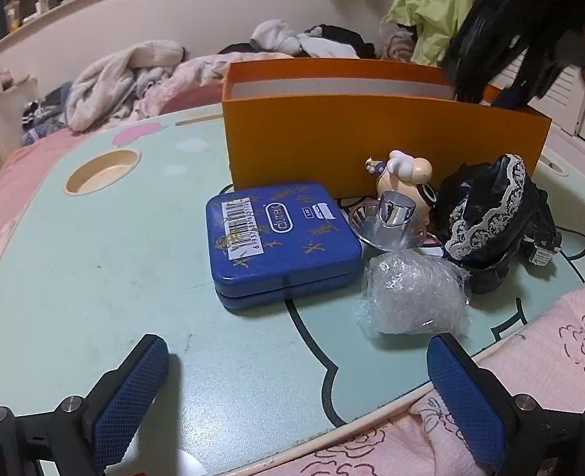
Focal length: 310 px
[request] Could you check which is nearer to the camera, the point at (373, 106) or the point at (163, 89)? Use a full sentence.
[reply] For the point at (373, 106) versus the point at (163, 89), closer to the camera is the point at (373, 106).
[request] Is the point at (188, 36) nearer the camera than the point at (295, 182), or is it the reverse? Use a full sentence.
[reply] The point at (188, 36) and the point at (295, 182) differ in depth, and the closer of them is the point at (295, 182).
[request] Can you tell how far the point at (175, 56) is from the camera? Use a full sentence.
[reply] The picture puts the point at (175, 56) at a depth of 100.5 centimeters.
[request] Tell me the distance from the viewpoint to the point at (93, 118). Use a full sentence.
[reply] The point at (93, 118) appears at a camera distance of 90.3 centimeters.
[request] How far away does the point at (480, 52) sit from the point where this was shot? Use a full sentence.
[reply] Judging by eye, the point at (480, 52) is 12.8 centimeters from the camera.
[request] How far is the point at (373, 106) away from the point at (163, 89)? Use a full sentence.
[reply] Measured point to point, the point at (373, 106) and the point at (163, 89) are 53.2 centimeters apart.
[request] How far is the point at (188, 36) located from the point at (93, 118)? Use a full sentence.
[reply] As the crow flies, the point at (188, 36) to the point at (93, 118) is 53.6 centimeters.
